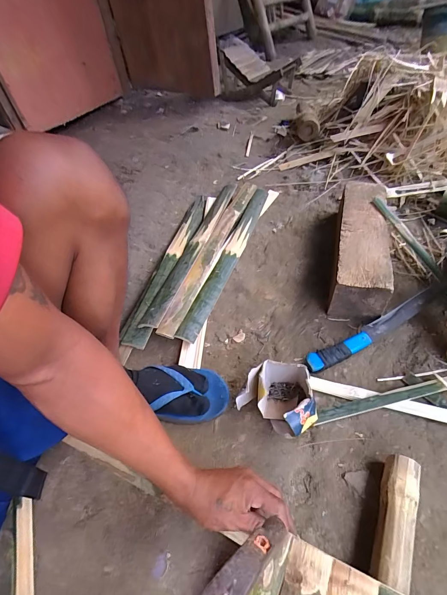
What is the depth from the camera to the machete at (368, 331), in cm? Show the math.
Opposite edges: (306, 367), (441, 290)
Real size across the line of sight ≈ 31.1 cm
Size in pixels = √((441 - 306)² + (367 - 290)²) = 155 px
Focal length ≈ 310 px
Depth = focal length · real size / size in pixels = 310 · 31.1 / 155 = 62.2 cm
